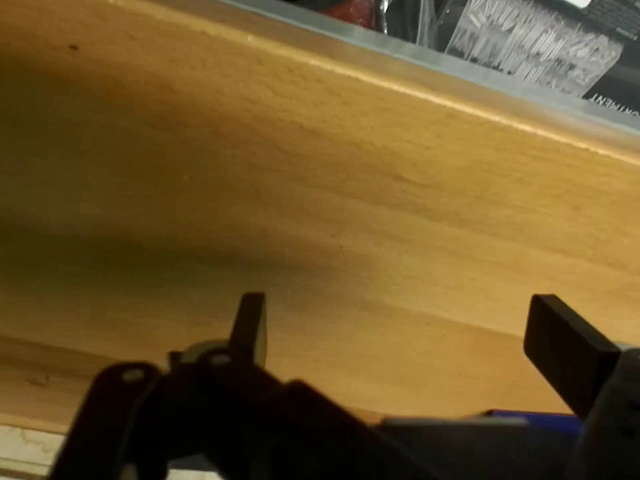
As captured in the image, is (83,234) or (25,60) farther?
(83,234)

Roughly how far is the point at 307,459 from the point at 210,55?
160mm

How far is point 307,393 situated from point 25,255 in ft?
0.718

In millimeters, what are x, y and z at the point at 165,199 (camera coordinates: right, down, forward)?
(-74, -19, 230)

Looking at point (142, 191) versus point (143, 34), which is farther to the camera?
point (142, 191)

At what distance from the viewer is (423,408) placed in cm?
32.5

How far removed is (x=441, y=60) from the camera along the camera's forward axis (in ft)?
0.855

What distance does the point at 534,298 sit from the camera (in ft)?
0.523

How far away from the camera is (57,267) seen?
0.837ft

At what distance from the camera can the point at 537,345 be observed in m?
0.156

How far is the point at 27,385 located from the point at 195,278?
6.04 inches

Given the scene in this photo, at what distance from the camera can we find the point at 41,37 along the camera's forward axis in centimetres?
18.8

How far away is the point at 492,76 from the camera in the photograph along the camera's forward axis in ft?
0.879

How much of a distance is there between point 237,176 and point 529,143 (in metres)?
0.128

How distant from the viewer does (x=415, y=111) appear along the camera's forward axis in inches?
8.05

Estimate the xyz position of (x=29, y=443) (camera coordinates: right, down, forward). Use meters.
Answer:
(-0.200, 0.140, 0.330)

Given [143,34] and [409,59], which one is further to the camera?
[409,59]

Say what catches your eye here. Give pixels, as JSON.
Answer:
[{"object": "grey metal strip", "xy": [477, 75]}]
